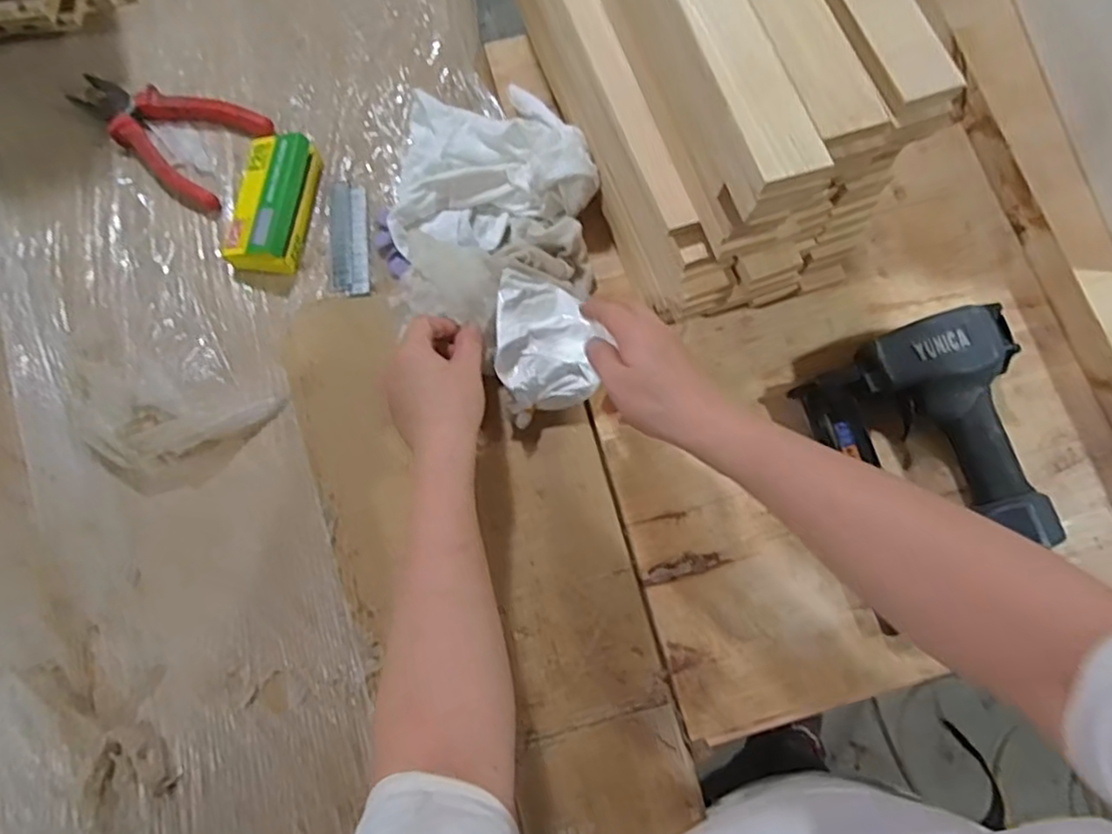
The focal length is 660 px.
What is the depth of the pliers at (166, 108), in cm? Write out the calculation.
Edges: (66, 94), (221, 203)
Real size parallel to the image plane ≈ 18.1 cm
Apparent size = √((221 - 66)² + (203 - 94)²) = 189 px
Distance from the camera = focal length × real size / apparent size = 660 × 18.1 / 189 = 63.2 cm
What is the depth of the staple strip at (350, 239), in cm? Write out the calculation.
Edges: (347, 182), (352, 296)
Real size parallel to the image plane ≈ 10.6 cm
Apparent size = √((352 - 347)² + (296 - 182)²) = 114 px
Distance from the camera = focal length × real size / apparent size = 660 × 10.6 / 114 = 61.4 cm
